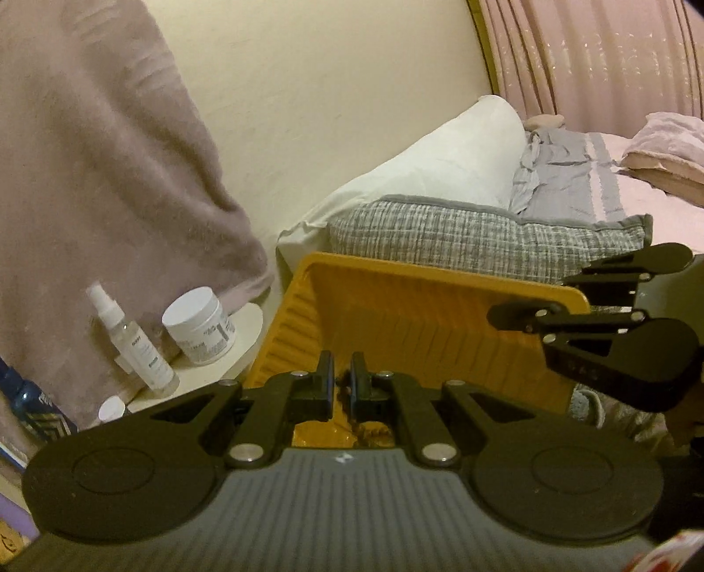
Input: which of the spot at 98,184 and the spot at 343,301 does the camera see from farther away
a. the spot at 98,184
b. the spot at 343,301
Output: b. the spot at 343,301
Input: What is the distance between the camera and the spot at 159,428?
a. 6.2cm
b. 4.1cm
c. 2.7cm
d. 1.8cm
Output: a. 6.2cm
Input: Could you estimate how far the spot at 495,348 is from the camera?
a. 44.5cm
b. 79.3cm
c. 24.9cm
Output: c. 24.9cm
